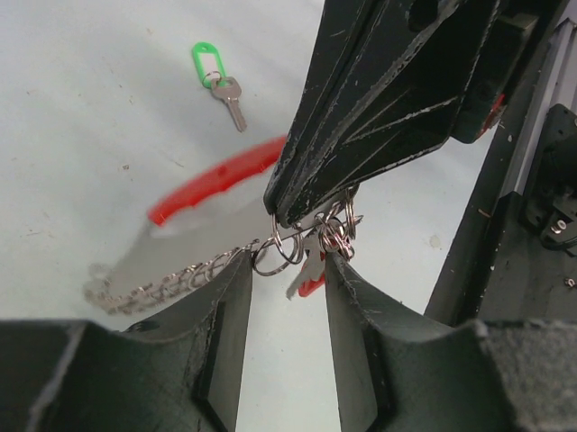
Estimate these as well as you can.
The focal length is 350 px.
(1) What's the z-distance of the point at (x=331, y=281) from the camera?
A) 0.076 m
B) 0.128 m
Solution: B) 0.128 m
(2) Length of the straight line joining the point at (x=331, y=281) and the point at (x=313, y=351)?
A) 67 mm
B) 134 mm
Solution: B) 134 mm
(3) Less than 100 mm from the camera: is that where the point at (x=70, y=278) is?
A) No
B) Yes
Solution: A) No
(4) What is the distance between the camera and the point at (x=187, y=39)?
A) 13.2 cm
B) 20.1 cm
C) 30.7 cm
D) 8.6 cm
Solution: C) 30.7 cm
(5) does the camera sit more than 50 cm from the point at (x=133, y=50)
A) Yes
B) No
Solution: B) No
